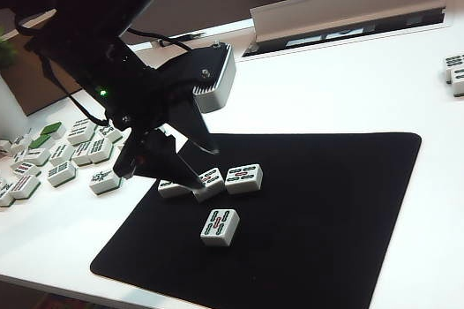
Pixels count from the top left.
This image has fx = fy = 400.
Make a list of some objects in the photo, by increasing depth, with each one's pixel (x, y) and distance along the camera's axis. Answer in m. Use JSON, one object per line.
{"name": "white mahjong tile", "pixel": [220, 225], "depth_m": 0.472}
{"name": "white mahjong tile", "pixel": [242, 178], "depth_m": 0.520}
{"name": "white mahjong tile", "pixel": [59, 175], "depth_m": 0.727}
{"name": "white mahjong tile", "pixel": [26, 185], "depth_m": 0.746}
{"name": "white mahjong tile", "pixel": [80, 157], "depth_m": 0.746}
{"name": "white mahjong tile", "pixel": [63, 153], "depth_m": 0.780}
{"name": "white mahjong tile", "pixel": [26, 168], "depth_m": 0.800}
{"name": "white mahjong tile", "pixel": [37, 156], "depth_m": 0.816}

